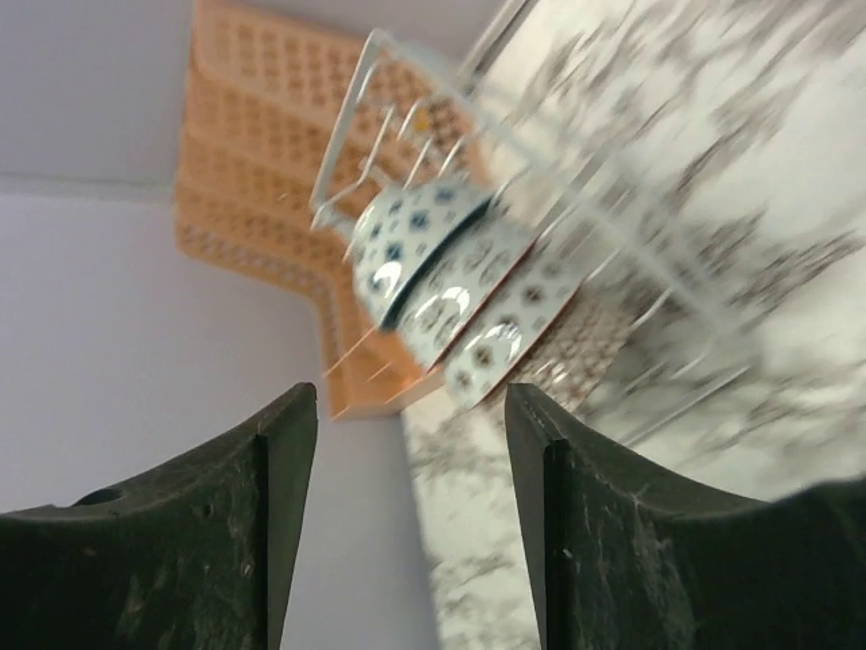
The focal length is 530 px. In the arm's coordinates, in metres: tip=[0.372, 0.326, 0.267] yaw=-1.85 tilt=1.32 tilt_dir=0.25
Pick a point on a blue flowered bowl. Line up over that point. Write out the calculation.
Blue flowered bowl: pixel (407, 226)
Where the gripper would land: (854, 385)
Offset right in the picture ≈ -0.127 m
Offset up in the picture ≈ 0.091 m
Picture right, in the arm's axes = (cos(yaw), sin(yaw)) = (cos(-1.85), sin(-1.85)) = (-0.276, -0.961)
Picture up, in the arm's axes = (-sin(yaw), cos(yaw)) = (0.961, -0.276)
Move = offset right × picture right + offset up × picture up = -0.127 × (-0.276, -0.961) + 0.091 × (0.961, -0.276) = (0.123, 0.097) m
Target = tip + move = (0.372, 0.326) + (0.123, 0.097) = (0.495, 0.423) m
Distance to move = √(0.123² + 0.097²) = 0.157 m
Lined up before the move (within 0.02 m)? 0.157 ≥ 0.02, so no
